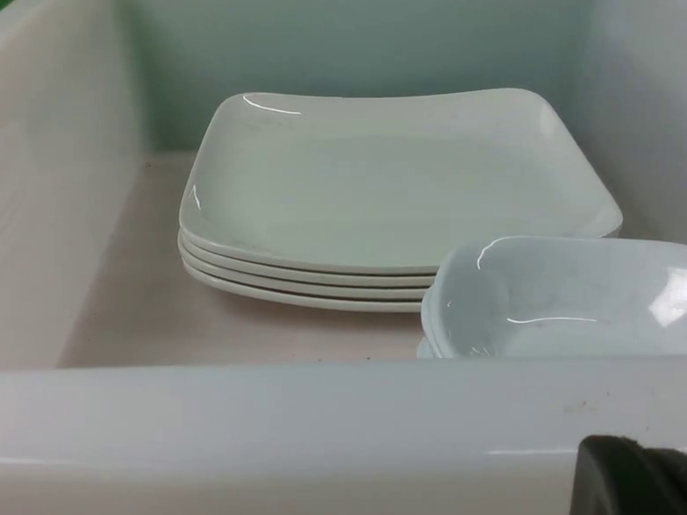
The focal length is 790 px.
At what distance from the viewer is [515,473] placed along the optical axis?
13.9 cm

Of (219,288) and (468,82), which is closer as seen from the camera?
(219,288)

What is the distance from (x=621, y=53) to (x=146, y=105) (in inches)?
13.12

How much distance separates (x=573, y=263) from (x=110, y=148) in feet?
1.00

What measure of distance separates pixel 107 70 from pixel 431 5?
0.753 ft

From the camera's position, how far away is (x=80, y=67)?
0.46 metres

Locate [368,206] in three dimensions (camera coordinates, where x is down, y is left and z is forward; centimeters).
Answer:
(-3.0, -1.5, 47.5)

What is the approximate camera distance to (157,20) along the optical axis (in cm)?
57.2

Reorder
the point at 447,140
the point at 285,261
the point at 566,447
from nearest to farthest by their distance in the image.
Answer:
the point at 566,447
the point at 285,261
the point at 447,140

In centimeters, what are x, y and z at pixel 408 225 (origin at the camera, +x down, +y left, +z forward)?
(-1.8, -3.7, 45.7)

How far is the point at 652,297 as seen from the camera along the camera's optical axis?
0.32m

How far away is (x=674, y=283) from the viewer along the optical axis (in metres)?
0.32

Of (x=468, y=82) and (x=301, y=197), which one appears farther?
(x=468, y=82)

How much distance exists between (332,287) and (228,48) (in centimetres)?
26.8

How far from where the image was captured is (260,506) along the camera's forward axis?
0.469 feet

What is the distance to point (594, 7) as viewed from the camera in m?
0.57

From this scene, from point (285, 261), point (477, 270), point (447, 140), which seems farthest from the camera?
point (447, 140)

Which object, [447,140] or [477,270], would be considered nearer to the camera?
[477,270]

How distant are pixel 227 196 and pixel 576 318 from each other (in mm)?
230

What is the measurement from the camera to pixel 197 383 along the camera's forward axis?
0.15m

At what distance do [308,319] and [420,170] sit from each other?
0.497 feet

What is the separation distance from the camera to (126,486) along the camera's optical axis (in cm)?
14.1

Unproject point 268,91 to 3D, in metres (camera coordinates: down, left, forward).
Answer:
(-0.124, 0.056, 0.600)
